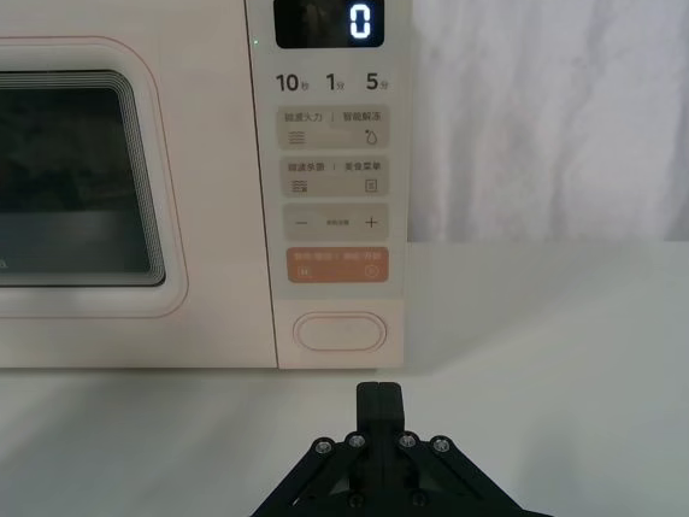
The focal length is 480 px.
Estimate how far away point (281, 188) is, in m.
0.255
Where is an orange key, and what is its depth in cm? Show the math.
Position in the image: (337, 265)
Endpoints: (287, 265), (388, 265)
Size in the image = 388 − 287 = 101 px
True size ≈ 5.8 cm
Depth = focal length × true size ÷ size in the image = 480 × 5.8 ÷ 101 = 27.6 cm
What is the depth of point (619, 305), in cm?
39.9
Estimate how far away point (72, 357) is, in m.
0.303
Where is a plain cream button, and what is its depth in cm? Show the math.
Position in the image: (341, 332)
Endpoints: (293, 331), (386, 331)
Size in the image = 386 − 293 = 93 px
True size ≈ 5.7 cm
Depth = focal length × true size ÷ size in the image = 480 × 5.7 ÷ 93 = 29.4 cm
